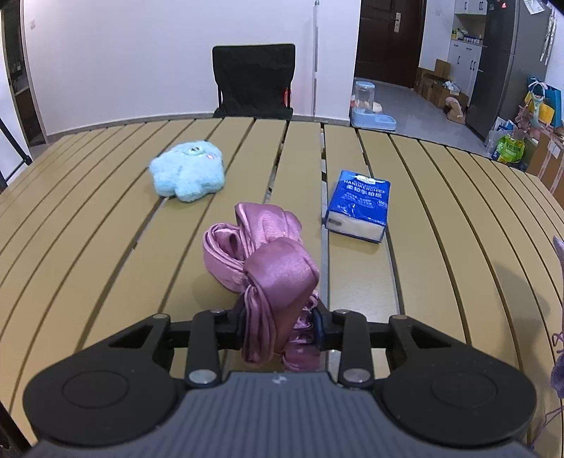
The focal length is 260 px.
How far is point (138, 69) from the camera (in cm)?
136.5
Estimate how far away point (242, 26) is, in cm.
117.3
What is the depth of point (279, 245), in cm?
12.8
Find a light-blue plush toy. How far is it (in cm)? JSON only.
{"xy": [189, 171], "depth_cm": 26.8}
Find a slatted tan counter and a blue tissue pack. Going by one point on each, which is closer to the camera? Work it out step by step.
Slatted tan counter: pixel (441, 218), depth ≈ 25.9 cm
Blue tissue pack: pixel (358, 206), depth ≈ 22.8 cm
Comparison: 22.8 < 25.9
Answer: blue tissue pack
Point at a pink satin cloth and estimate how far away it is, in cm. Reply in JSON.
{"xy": [263, 254], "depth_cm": 12.3}
